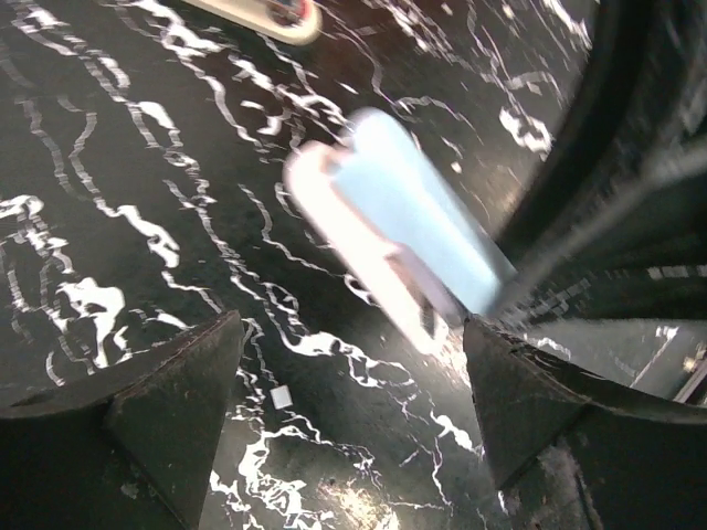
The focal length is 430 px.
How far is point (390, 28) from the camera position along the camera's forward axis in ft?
1.04

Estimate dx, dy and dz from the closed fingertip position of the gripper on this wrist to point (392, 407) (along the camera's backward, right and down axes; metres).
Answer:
(-0.131, 0.026, 0.071)

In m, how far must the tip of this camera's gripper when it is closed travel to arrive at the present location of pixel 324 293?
0.14

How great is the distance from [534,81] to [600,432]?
32.3 cm

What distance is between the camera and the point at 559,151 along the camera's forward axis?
5.74 inches

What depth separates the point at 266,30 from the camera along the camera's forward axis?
30.3 cm

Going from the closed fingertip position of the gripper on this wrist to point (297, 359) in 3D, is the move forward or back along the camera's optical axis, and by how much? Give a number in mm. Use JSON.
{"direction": "forward", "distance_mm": 128}

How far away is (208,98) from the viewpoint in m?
0.29

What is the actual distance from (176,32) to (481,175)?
0.24 m

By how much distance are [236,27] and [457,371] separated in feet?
0.94

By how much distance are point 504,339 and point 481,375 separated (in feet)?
0.06

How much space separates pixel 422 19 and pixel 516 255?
24.2 cm

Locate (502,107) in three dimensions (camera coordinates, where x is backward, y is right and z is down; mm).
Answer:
(-319, 109, -120)

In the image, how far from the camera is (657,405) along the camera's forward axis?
0.07m

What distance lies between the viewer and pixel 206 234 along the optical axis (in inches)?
11.11

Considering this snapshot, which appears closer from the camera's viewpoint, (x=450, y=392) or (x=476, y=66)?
(x=450, y=392)

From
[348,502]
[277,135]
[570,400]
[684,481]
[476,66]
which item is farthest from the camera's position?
[476,66]

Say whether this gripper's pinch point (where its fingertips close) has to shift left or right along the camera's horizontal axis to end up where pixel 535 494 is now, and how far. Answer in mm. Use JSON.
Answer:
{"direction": "right", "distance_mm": 40}

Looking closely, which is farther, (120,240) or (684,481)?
(120,240)

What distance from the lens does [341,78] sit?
0.31m

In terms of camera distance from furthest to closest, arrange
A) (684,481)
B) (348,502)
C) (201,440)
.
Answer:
(348,502) → (201,440) → (684,481)

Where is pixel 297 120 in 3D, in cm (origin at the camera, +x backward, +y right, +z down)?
(-30.0, -4.0, -10.4)

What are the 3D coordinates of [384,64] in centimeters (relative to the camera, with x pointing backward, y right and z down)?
(-31.4, 2.2, -15.0)

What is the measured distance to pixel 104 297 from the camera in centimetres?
27.0

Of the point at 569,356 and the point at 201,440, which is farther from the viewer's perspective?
the point at 569,356

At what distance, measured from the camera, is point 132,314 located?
0.887ft
